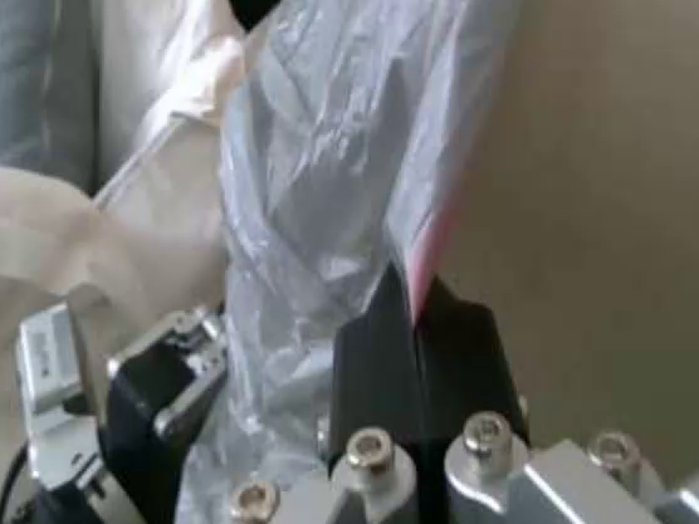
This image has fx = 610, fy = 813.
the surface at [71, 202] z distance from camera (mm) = 550
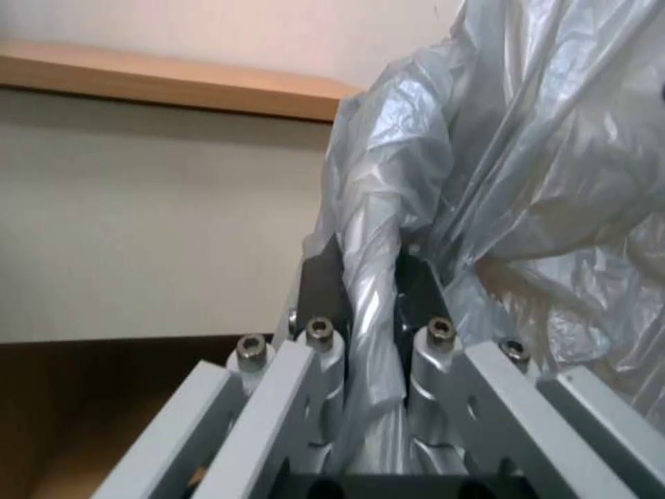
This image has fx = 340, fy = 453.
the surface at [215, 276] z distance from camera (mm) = 268
